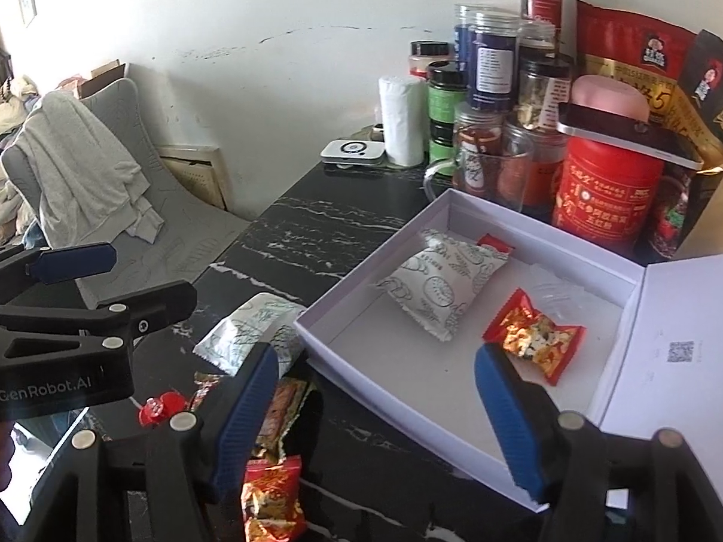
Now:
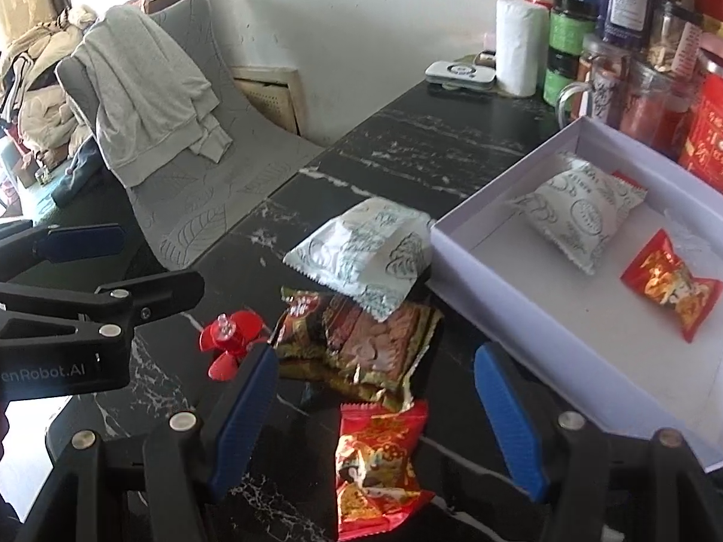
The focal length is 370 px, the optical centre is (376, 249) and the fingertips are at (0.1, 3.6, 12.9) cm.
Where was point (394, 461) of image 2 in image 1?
[279, 500]
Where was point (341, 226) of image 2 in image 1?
[230, 324]
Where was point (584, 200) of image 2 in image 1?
[436, 276]
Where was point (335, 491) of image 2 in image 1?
[243, 524]
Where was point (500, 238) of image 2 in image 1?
[367, 318]
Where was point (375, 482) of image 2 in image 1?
[266, 516]
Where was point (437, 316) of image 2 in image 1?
[310, 389]
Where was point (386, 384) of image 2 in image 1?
[265, 445]
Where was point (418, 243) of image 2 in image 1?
[290, 333]
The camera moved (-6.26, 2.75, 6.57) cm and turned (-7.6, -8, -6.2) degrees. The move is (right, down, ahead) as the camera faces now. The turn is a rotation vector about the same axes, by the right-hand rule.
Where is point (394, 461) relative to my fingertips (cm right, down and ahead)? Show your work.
Same point in image 1: (279, 500)
Lens distortion: too large to triangulate
Depth by eye: about 16.8 cm
Right of the camera: about 0.9 cm
Down from the camera: about 10.9 cm
Offset = (right, down, depth) - fingertips = (0.9, 10.9, 16.8) - (0.1, 3.6, 12.9) = (0.8, 7.3, 3.9) cm
Between the fingers? no
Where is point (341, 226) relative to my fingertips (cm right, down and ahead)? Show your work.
Same point in image 1: (230, 324)
Lens distortion: too large to triangulate
Depth by eye: about 24.9 cm
Right of the camera = (x - centre x) * depth / focal length = (341 - 376) * 24.9 / 370 = -2.4 cm
Down from the camera = (y - centre y) * depth / focal length = (226 - 249) * 24.9 / 370 = -1.5 cm
Offset = (right, down, depth) - fingertips = (-2.4, -1.5, 24.9) - (0.1, 3.6, 12.9) = (-2.5, -5.1, 12.0) cm
Between the fingers? no
